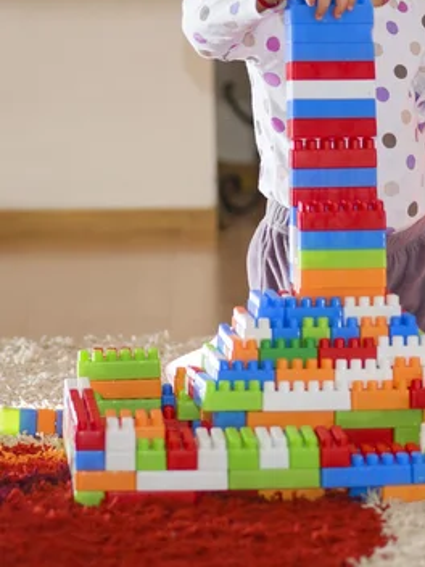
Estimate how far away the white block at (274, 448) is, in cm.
231.0
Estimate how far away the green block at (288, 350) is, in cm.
237.7
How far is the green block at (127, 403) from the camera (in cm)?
243.9
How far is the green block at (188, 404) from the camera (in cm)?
243.3
